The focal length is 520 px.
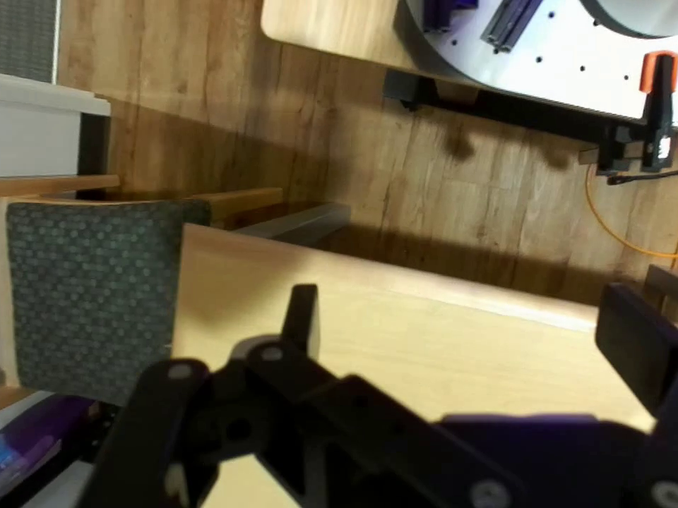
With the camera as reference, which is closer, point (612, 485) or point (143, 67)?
point (612, 485)

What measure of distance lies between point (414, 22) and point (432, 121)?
2.494 ft

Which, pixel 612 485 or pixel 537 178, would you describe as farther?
pixel 537 178

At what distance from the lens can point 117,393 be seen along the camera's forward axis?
1.04m

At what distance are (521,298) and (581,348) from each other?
0.276ft

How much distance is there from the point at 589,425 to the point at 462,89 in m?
1.11

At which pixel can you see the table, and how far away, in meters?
[405, 331], 0.601 meters

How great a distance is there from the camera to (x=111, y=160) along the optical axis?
4.697 feet

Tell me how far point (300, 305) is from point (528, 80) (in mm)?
421

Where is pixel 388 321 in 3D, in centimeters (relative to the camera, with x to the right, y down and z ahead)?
(5.9, 7.9, 60.3)

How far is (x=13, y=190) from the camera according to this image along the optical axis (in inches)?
44.20

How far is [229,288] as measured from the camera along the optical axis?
2.077ft

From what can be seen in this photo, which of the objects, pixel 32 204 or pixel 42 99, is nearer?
pixel 32 204

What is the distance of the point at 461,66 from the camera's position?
48.4 cm

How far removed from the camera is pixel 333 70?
126.5cm

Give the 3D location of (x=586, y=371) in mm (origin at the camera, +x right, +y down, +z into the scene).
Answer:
(276, 131, 564)

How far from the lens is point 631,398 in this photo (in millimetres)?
562

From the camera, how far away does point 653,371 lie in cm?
12.7
